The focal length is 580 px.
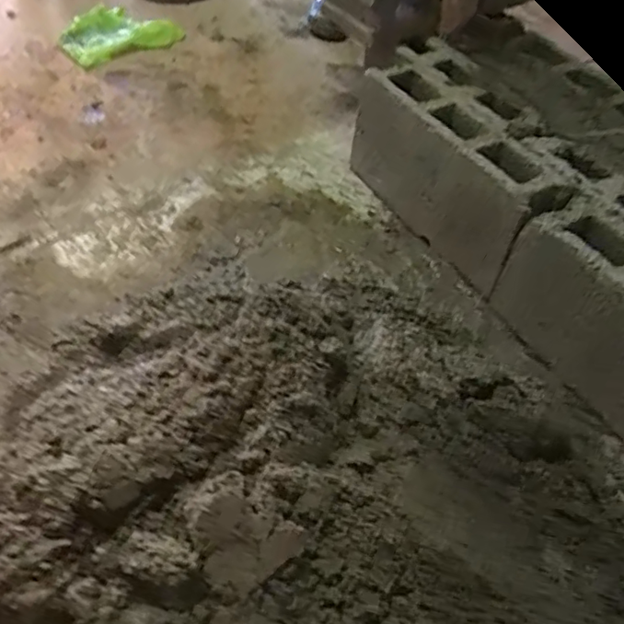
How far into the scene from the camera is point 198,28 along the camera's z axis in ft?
4.92

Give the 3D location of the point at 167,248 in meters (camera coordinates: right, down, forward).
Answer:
(-0.240, -0.106, 0.962)

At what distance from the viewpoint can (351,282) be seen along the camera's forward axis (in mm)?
895

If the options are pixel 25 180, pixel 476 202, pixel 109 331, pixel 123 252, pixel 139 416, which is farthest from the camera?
pixel 25 180

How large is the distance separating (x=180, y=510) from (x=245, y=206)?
58.0cm

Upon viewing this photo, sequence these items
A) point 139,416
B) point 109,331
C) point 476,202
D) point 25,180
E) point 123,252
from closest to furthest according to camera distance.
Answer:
point 139,416 < point 109,331 < point 476,202 < point 123,252 < point 25,180

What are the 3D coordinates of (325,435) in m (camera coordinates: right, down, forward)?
(0.015, 0.136, 0.635)

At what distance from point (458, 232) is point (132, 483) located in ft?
1.96

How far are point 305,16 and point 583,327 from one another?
992mm

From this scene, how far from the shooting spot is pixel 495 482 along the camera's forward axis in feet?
2.21

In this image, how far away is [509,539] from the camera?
0.66m

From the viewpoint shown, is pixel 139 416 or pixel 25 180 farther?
pixel 25 180

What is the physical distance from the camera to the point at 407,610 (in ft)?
1.83

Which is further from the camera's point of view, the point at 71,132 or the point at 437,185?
the point at 71,132

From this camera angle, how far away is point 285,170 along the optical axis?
43.08 inches

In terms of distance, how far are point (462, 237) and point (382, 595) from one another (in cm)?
54.4

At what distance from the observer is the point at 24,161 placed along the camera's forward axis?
43.19 inches

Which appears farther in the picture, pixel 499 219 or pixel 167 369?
pixel 499 219

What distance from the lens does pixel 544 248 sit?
0.76m

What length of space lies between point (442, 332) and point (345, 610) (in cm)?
38.8

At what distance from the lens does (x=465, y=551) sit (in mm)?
618

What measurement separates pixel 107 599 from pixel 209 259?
1.779 feet

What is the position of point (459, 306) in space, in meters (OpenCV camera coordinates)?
(0.226, -0.009, 0.884)
